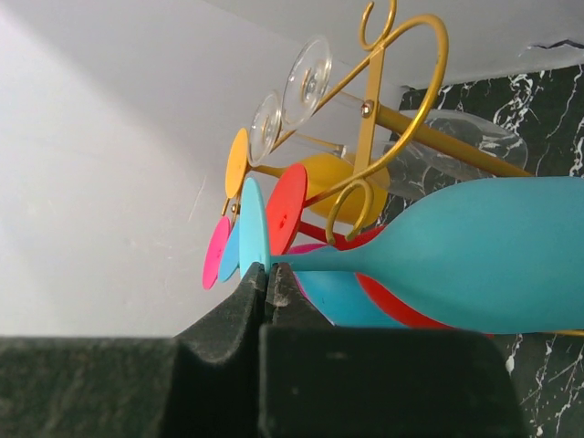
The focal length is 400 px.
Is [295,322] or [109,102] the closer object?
[295,322]

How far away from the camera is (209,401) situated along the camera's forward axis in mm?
48

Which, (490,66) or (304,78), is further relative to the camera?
(490,66)

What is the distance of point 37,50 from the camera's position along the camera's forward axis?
58.7cm

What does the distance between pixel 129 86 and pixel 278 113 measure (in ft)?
1.399

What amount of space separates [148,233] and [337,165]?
41.5 centimetres

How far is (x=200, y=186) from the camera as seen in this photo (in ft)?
2.312

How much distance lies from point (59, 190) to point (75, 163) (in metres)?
0.050

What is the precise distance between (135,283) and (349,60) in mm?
565

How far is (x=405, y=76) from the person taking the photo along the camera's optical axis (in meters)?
0.727

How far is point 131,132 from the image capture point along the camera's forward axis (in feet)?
2.139

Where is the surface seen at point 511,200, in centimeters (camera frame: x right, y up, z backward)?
(9.3, 0.8, -16.8)

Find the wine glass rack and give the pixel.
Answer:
[371, 102]

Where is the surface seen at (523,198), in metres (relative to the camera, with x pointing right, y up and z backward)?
(0.099, 0.009, -0.169)

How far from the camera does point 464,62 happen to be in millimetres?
583

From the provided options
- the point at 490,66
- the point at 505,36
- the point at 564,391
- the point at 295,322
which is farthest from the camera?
the point at 490,66

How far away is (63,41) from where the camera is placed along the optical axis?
596 millimetres

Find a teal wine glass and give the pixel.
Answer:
(505,251)

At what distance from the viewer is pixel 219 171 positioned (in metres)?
0.711
